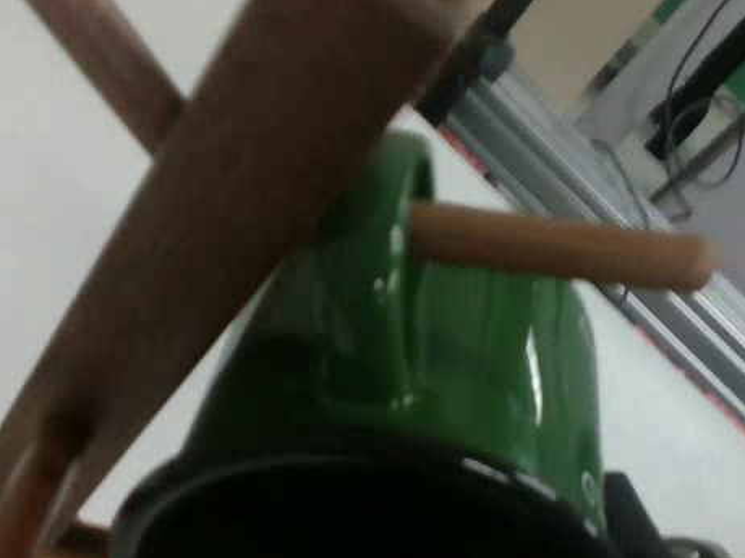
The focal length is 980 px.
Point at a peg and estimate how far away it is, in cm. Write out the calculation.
Pixel: (559, 249)
Edge pixels: (414, 230), (716, 268)
Span in pixels = √((716 − 414)² + (268 − 230)²) = 304 px
Physical span ≈ 4.2 cm
Distance = focal length × physical span / span in pixels = 980 × 4.2 / 304 = 13.5 cm
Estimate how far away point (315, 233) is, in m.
0.14
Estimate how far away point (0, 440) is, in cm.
19.8
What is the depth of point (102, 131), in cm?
51.6
